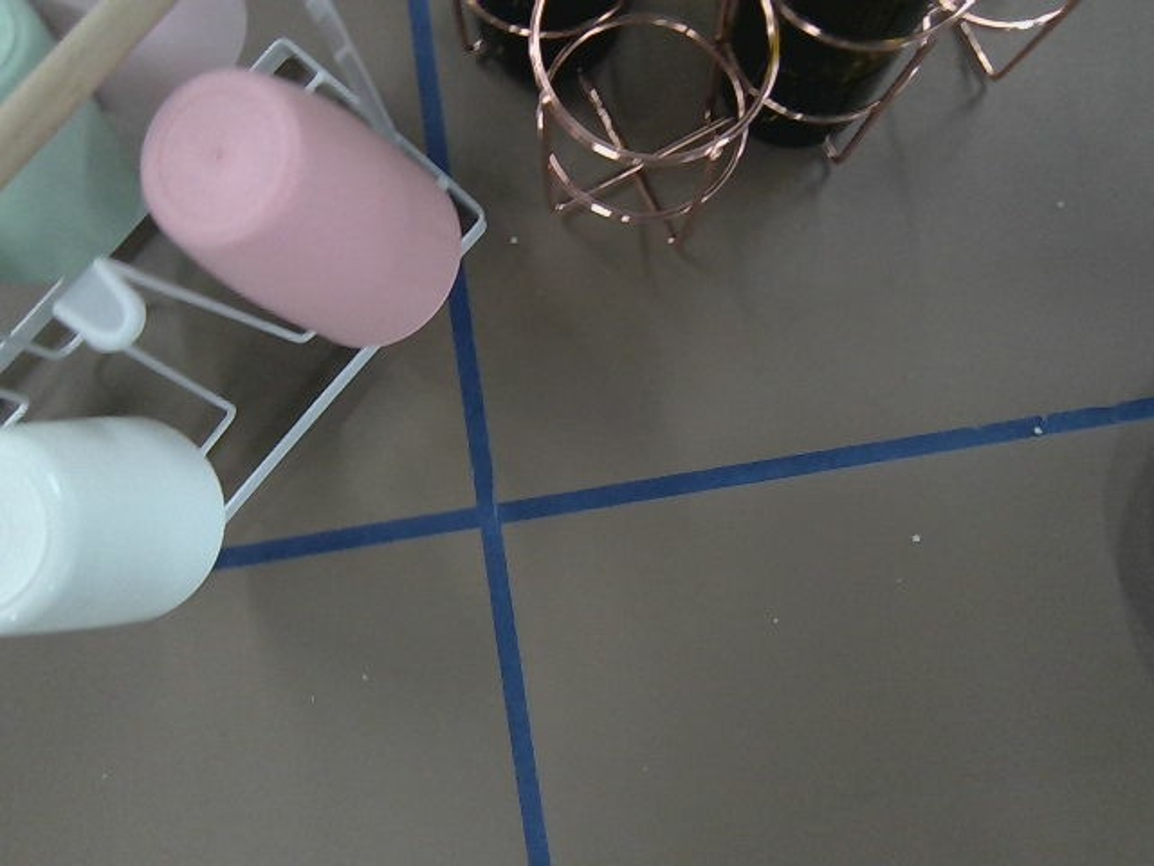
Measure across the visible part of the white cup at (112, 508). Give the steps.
Real size ≈ 6.8 cm
Edge pixels: (112, 419), (112, 625)
Size in pixels = 625 − 419 = 206 px
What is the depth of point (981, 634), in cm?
38.9
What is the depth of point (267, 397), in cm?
39.4
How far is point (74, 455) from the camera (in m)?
0.245
